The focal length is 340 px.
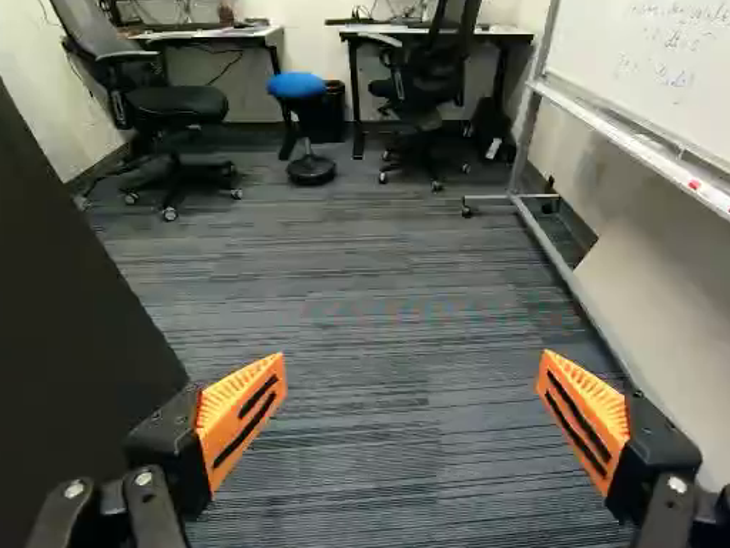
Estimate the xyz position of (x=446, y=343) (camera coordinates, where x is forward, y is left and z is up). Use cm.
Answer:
(121.6, -30.4, -25.4)

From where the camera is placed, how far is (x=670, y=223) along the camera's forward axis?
948 mm

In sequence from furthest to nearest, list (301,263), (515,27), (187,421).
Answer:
(515,27), (301,263), (187,421)

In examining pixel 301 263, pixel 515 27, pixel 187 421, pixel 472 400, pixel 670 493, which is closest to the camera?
pixel 670 493

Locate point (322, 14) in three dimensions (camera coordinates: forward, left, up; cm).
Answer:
(247.6, 28.7, 182.9)

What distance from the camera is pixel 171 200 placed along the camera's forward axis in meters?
2.06

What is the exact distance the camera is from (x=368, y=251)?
5.515ft

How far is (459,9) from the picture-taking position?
66.53 inches

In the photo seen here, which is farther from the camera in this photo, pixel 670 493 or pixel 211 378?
pixel 211 378

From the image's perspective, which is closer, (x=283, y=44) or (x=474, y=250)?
(x=474, y=250)

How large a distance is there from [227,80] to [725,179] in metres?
3.10

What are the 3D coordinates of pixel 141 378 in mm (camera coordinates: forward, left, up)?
(904, 556, -264)

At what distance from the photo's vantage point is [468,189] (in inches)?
84.53

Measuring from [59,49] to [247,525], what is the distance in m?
2.83

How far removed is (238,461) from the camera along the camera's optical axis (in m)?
0.96

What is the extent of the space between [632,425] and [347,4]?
9.932 feet

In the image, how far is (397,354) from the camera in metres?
1.19

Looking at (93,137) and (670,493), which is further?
(93,137)

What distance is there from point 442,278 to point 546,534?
966 mm

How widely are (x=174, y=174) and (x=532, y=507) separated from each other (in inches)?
93.07

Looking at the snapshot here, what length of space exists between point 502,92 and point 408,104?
121.0 cm

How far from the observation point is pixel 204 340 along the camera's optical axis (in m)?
1.31

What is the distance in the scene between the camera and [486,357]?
115.5 cm
